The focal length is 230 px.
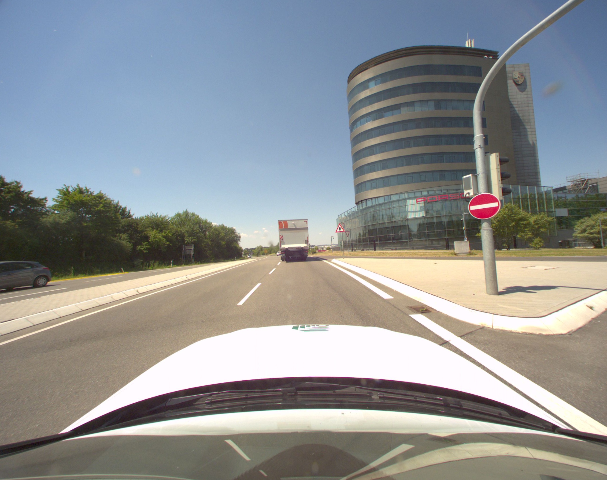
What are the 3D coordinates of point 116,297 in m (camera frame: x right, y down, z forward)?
(-5.82, 1.75, 6.90)

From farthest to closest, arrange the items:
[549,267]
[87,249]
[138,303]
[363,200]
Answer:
[363,200] → [87,249] → [549,267] → [138,303]

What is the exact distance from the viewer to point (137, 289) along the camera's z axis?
793 cm

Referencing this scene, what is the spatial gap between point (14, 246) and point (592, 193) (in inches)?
3499

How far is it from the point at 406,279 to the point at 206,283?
307 inches

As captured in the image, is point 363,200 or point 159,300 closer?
point 159,300

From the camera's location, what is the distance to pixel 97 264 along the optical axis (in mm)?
29196

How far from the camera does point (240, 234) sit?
78.5 m

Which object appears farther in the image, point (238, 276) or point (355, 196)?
point (355, 196)

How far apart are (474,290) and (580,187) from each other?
239 feet

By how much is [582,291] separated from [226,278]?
12.1m

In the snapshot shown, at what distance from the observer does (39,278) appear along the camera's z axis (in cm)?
1204

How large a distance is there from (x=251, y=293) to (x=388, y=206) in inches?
1376

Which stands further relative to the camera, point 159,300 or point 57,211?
point 57,211

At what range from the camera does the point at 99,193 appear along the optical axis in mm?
28893

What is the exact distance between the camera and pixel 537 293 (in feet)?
17.4

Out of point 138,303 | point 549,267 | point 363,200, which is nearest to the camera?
point 138,303

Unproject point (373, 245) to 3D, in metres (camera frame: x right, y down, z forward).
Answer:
(12.06, 1.27, 41.85)

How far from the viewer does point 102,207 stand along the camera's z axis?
2784cm

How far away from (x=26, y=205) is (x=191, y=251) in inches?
889

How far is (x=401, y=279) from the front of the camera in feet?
24.7

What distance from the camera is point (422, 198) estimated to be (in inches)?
1346

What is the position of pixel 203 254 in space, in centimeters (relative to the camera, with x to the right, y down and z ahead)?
(-2667, 404, 5814)
